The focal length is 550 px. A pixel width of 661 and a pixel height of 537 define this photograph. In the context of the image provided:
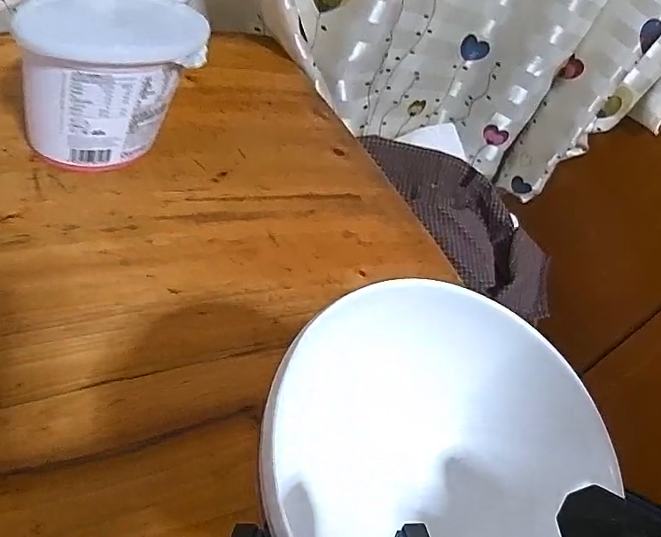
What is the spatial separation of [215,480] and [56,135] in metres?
0.220

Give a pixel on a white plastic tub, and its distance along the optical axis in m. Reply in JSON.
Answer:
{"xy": [103, 74], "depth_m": 0.262}

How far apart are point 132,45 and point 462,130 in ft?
2.366

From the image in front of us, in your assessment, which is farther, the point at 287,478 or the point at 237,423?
the point at 237,423

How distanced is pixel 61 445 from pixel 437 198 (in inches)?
24.04

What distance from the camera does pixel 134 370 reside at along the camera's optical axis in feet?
0.768

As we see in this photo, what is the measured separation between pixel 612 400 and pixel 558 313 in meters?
0.196

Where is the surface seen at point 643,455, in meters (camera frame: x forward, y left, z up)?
(0.849, -0.589, -0.314)

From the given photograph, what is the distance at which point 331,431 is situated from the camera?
13.6 cm

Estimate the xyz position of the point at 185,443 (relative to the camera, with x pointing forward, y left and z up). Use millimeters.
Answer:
(220, 63, -74)

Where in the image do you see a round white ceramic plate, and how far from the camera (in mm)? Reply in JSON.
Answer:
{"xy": [439, 455], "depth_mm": 158}

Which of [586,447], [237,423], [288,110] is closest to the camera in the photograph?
[586,447]

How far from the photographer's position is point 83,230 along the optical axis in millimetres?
280

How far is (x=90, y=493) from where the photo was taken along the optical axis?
0.188m

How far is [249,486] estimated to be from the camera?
21.7 centimetres

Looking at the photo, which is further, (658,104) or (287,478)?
(658,104)

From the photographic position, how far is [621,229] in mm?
858

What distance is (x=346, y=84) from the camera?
675mm

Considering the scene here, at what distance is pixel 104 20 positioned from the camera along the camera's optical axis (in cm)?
27.7
